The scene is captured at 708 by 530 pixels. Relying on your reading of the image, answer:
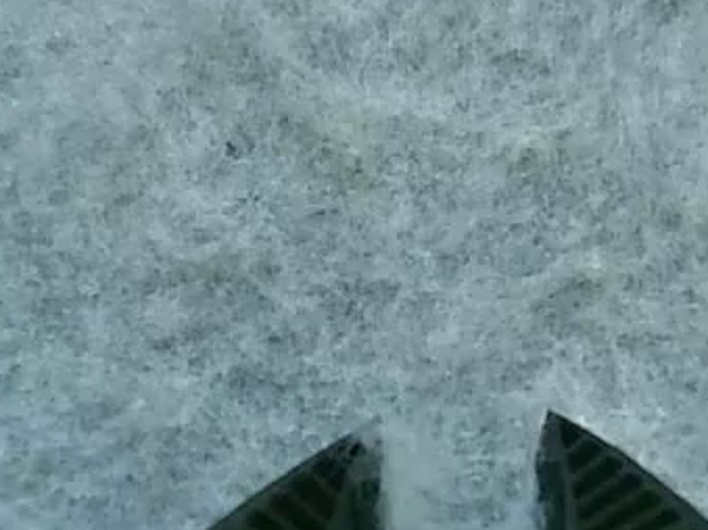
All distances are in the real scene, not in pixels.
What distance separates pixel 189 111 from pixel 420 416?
0.055 meters

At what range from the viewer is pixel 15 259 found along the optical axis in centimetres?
14.0

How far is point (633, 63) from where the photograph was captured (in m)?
0.131

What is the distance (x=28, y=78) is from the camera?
0.472ft

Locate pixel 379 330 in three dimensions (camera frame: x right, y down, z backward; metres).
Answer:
(0.003, 0.009, -0.131)

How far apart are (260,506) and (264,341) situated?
0.102 feet

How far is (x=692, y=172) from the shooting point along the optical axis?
0.128 metres

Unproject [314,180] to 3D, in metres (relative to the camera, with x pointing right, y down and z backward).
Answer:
(-0.006, -0.012, -0.135)

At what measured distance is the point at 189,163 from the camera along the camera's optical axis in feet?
0.454

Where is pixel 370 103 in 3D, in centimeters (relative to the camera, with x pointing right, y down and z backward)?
(0.2, -2.3, -13.6)

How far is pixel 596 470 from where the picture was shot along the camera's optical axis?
0.375 feet

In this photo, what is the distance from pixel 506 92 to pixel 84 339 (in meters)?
0.069

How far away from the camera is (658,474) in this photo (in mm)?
123

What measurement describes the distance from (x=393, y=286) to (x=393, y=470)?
25mm

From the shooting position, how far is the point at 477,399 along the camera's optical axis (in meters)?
0.128

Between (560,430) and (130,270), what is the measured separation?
6.4cm

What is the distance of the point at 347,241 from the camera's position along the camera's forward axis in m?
0.133
